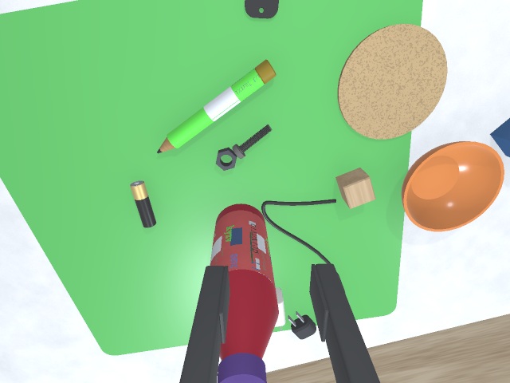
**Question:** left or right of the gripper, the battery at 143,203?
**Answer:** left

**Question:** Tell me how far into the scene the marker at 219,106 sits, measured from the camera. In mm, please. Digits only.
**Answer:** 259

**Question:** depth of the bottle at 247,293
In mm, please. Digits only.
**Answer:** 205

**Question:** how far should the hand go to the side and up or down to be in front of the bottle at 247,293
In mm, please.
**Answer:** left by 12, then down by 55

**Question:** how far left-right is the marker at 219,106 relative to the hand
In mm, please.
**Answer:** left by 38

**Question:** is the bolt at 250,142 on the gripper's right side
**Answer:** no

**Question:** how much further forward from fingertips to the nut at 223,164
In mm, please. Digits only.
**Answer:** 168

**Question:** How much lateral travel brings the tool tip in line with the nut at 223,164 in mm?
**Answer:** left by 38

